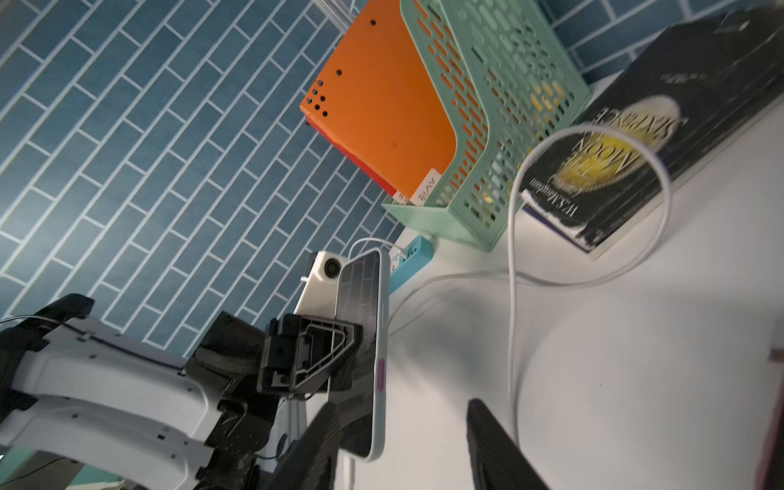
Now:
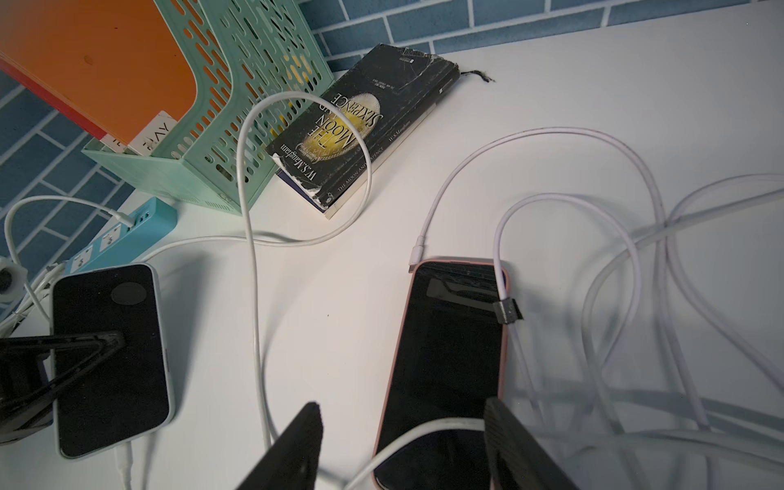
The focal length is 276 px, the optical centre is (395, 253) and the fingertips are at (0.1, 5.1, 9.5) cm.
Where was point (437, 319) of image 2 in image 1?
out of view
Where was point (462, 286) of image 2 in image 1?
out of view
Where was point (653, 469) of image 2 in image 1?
out of view
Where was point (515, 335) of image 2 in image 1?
out of view
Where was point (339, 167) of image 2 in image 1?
[613, 198]
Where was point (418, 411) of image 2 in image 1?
out of view
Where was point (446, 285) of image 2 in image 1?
out of view
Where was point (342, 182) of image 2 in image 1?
[618, 216]
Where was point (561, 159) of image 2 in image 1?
out of view
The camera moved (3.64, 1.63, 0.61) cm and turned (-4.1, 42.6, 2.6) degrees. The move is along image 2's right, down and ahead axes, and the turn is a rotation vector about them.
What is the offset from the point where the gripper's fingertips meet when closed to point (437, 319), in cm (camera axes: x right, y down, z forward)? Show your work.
Match in image 1: out of view, so can't triangulate
Depth ≈ 20.2 cm
Right of the camera ≈ 3.1 cm
Down from the camera ≈ 4.5 cm
From the fingertips = (right, down, depth) - fingertips = (3.1, 4.5, 20.2) - (0.1, 5.1, 9.5) = (3.0, -0.6, 10.7) cm
Between the fingers? no
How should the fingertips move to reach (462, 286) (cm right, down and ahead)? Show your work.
Match in image 1: out of view, so can't triangulate
Depth ≈ 20.7 cm
Right of the camera ≈ 5.0 cm
Down from the camera ≈ 2.3 cm
From the fingertips = (right, down, depth) - fingertips = (5.0, 2.3, 20.7) - (0.1, 5.1, 9.5) = (4.9, -2.8, 11.2) cm
Between the fingers? no
